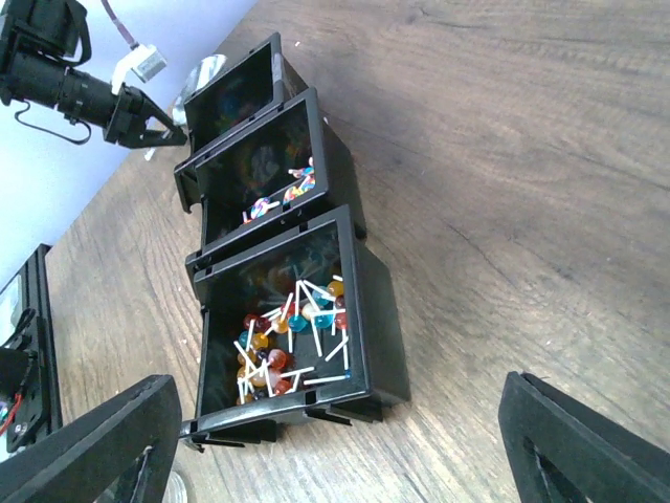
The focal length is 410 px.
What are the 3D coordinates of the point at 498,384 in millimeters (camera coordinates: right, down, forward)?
(99, 79, 242)

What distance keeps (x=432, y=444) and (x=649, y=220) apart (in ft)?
0.604

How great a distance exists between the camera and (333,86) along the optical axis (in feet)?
1.530

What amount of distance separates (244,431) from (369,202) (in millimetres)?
207

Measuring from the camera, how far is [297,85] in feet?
1.396

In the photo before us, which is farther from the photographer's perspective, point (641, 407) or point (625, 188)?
point (625, 188)

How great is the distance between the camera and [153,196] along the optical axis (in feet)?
1.954

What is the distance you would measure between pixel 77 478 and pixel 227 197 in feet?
1.279

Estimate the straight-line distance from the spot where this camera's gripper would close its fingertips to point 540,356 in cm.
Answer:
18.7

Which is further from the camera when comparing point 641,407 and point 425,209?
point 425,209

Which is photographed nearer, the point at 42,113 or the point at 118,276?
the point at 118,276

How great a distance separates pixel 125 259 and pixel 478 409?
500 mm

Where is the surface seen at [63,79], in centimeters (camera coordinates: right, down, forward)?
(-31.5, -20.1, 47.2)

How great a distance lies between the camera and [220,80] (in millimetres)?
456

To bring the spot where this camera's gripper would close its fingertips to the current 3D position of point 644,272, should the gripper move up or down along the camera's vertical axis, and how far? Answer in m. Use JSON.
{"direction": "up", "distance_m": 0.022}

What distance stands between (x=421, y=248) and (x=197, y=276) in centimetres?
17.5

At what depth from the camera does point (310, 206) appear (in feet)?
0.950

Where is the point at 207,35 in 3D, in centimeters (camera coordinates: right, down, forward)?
(-22.8, -39.3, 73.6)

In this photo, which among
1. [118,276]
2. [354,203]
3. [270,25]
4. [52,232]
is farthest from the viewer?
[52,232]

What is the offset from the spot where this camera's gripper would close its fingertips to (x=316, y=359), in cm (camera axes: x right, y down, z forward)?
(-1.4, 5.0, 22.2)

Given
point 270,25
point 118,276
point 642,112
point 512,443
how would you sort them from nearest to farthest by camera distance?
point 512,443
point 642,112
point 118,276
point 270,25

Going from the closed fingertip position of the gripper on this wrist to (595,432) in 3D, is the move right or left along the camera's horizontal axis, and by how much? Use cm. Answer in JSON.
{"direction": "right", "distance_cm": 4.0}

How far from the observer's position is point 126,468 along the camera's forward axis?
74 millimetres

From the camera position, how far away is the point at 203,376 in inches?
12.49

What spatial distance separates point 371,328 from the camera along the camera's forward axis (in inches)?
9.51

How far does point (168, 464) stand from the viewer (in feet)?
0.294

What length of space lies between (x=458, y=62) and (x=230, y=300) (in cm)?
29.6
